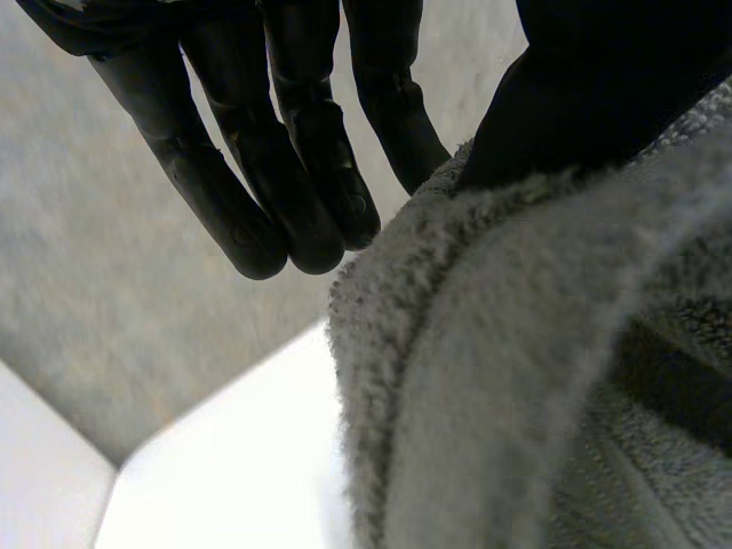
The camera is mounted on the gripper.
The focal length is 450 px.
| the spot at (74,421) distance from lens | 22 in. |
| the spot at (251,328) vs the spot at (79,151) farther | The spot at (251,328). |
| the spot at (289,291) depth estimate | 24 in. |
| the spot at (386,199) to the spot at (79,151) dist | 15 in. |
